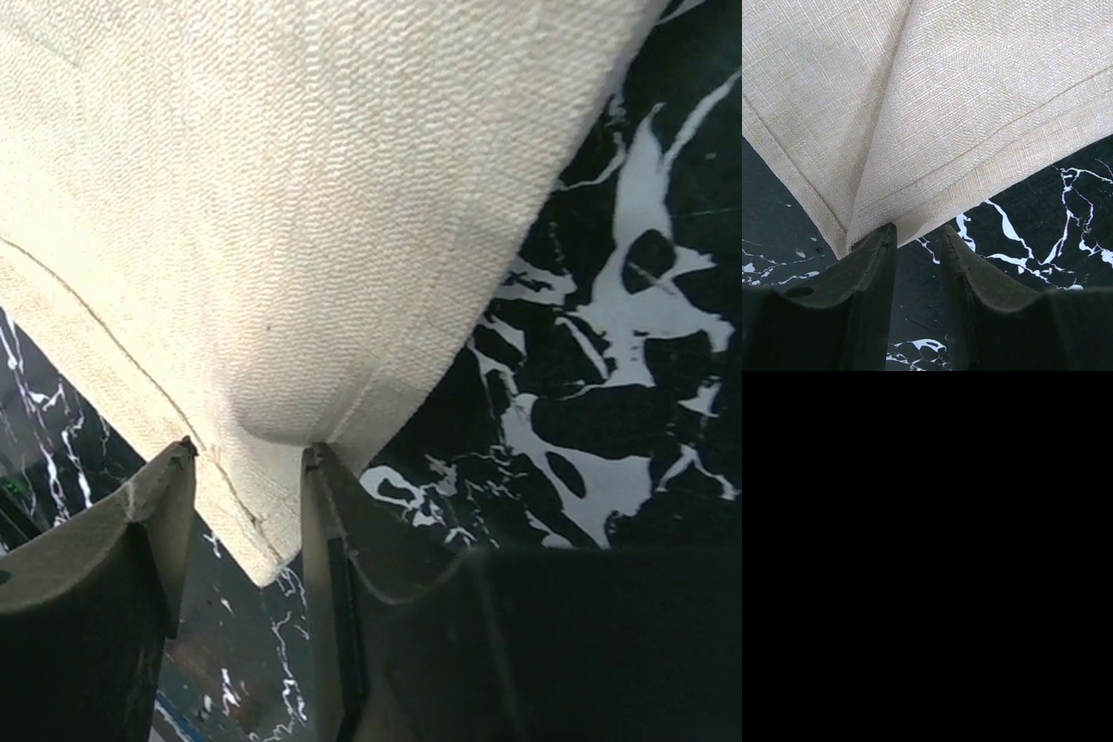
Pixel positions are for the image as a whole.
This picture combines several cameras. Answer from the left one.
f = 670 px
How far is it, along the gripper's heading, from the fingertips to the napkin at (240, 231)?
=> 0.03 meters
